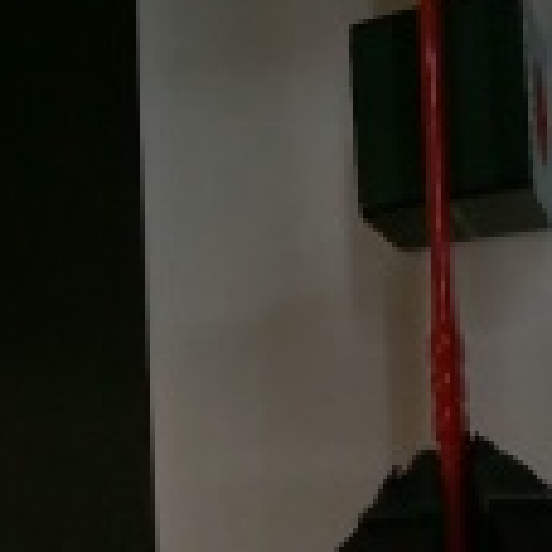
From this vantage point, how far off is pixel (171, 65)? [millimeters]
262

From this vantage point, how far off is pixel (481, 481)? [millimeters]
111

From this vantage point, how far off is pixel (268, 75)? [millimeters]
245

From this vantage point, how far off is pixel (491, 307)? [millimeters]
203

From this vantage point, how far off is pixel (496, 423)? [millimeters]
199

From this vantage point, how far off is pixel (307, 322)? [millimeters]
228

